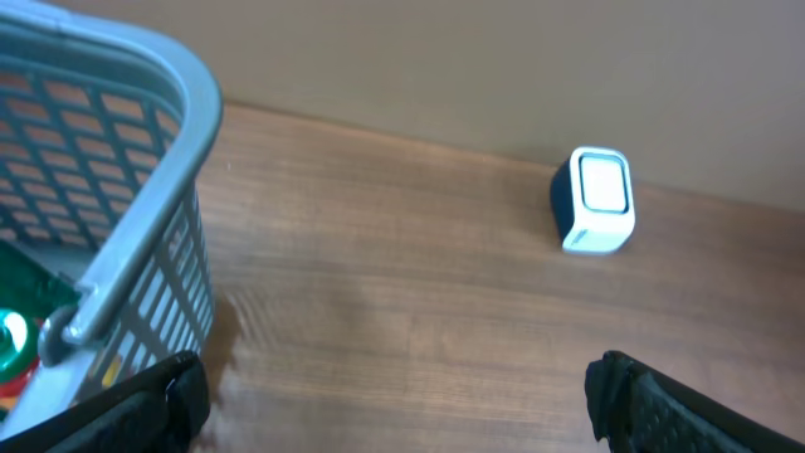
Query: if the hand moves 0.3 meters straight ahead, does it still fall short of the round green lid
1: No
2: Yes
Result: 1: No
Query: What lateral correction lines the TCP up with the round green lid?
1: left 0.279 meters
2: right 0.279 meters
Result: 1: left 0.279 meters
